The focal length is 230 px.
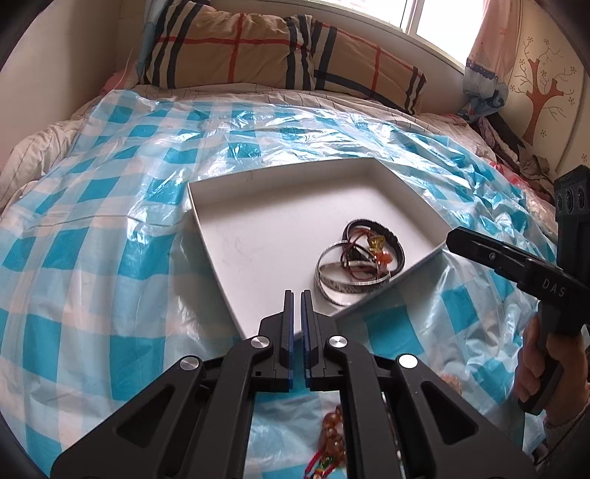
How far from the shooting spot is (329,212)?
282mm

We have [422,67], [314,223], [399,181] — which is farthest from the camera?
[422,67]

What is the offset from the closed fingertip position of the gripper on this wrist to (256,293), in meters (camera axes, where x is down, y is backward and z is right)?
(0.012, -0.063, -0.032)

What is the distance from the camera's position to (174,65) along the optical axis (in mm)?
528

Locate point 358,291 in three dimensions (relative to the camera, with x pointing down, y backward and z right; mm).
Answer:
(44, -187, 56)

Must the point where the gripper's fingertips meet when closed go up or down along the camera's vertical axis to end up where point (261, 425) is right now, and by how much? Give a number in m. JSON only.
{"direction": "down", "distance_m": 0.094}

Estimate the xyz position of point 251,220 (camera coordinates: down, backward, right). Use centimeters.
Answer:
(-2.2, -24.8, -4.6)

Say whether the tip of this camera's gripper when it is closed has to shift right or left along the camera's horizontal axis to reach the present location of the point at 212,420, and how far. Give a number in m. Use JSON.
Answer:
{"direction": "left", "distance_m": 0.021}

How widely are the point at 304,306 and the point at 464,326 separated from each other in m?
0.23

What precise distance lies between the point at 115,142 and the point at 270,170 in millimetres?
362

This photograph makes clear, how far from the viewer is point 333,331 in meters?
0.09

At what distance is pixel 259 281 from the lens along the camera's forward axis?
0.661 ft

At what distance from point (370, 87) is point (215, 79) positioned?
0.61 metres

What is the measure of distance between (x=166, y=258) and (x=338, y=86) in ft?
2.88

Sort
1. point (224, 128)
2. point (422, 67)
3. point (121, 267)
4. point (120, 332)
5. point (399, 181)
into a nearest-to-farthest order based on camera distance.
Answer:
point (120, 332) < point (121, 267) < point (399, 181) < point (224, 128) < point (422, 67)

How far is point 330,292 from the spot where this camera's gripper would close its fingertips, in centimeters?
8.0

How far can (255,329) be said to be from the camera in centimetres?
17.1

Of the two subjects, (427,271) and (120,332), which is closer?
(120,332)

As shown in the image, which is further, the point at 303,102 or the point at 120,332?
the point at 303,102

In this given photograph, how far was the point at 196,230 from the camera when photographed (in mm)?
221

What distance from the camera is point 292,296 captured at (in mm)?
118

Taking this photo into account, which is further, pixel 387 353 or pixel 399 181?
pixel 399 181

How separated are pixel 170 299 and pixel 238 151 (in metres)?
0.28

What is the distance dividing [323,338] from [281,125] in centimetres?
52.0

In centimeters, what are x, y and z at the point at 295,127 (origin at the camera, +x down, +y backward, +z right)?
(-26.8, -49.6, 0.6)

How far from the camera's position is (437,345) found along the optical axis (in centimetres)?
18.1

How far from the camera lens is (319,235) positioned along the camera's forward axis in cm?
25.3
